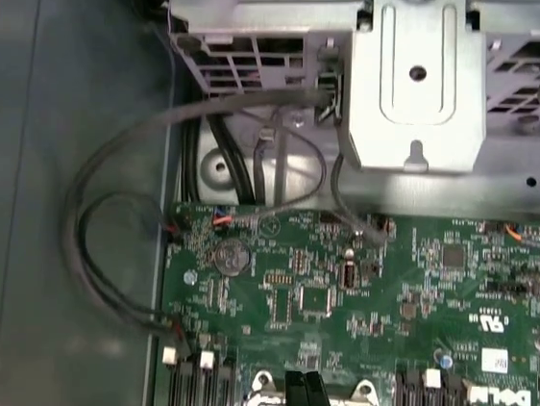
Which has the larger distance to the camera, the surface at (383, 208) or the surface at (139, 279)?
surface at (383, 208)
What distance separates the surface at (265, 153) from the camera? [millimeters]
241
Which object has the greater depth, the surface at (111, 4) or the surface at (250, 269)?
surface at (250, 269)
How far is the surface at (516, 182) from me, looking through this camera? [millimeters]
225
